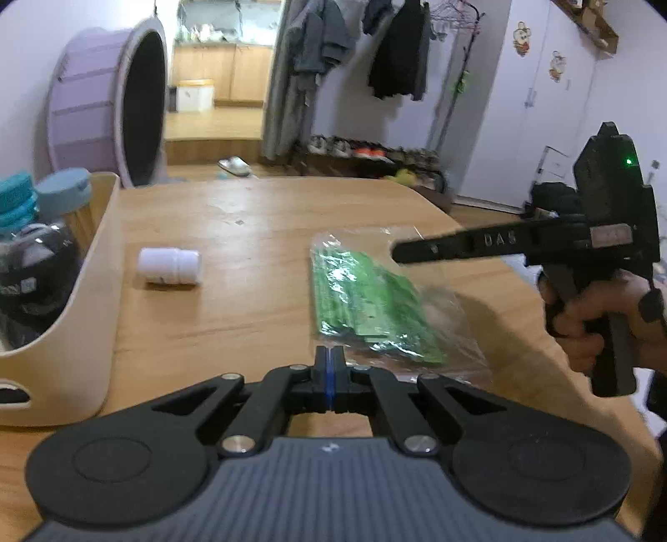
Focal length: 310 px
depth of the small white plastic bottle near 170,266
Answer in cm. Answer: 20.6
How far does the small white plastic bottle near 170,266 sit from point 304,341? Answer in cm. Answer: 11.2
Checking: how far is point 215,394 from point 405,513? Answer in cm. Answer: 6.3
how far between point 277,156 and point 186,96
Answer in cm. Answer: 153.1
